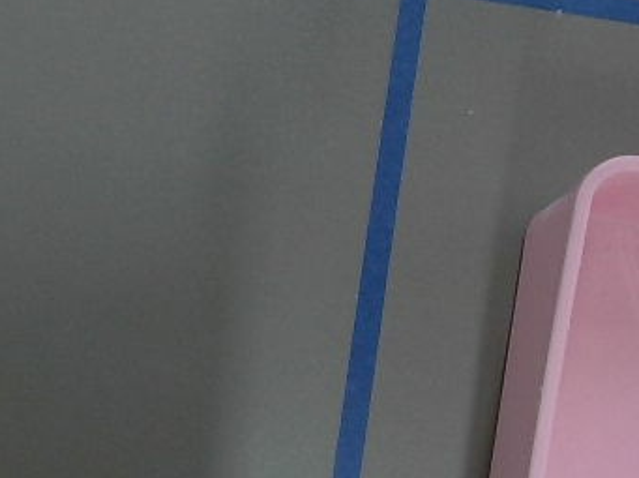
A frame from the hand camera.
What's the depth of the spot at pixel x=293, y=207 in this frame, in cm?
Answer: 32.7 cm
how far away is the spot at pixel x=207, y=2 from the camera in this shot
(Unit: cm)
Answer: 32.8 cm
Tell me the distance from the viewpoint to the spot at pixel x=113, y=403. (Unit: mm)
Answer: 330 mm
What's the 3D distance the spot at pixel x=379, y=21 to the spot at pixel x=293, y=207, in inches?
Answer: 3.1 in
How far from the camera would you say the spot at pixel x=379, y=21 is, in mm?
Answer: 326 mm
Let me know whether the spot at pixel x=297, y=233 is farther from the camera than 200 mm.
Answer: yes
